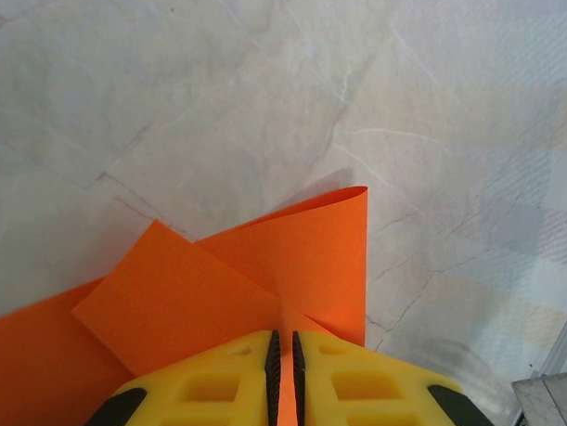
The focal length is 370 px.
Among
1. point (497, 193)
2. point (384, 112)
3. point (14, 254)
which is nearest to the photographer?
point (14, 254)

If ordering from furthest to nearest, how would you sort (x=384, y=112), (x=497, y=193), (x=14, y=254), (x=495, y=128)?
(x=497, y=193)
(x=495, y=128)
(x=384, y=112)
(x=14, y=254)

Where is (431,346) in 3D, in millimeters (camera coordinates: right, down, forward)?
(68, 62, 169)

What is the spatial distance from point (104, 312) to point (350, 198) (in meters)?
0.066

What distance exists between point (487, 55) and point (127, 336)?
0.162 metres

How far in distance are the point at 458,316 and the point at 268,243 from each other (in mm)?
143

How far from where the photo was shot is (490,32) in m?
0.143

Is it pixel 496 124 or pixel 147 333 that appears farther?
pixel 496 124

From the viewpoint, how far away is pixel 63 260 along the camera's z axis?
5.8cm

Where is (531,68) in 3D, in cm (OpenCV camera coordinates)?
(12.5, -7.3, 18.1)

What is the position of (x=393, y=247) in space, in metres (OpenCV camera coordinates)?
(0.038, 0.012, 0.127)

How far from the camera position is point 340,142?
0.317 feet

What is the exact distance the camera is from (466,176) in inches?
6.12

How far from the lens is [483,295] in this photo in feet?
0.674

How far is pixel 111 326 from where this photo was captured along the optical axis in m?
0.066

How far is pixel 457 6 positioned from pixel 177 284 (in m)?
0.127

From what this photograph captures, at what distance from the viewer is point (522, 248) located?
0.239 metres

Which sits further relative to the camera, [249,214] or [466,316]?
[466,316]

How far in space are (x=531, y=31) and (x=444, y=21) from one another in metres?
0.087

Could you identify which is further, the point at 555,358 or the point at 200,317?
the point at 555,358

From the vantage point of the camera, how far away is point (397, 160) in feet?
0.384

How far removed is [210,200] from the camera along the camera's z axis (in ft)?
0.242

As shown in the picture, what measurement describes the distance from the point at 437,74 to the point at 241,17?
0.081 metres
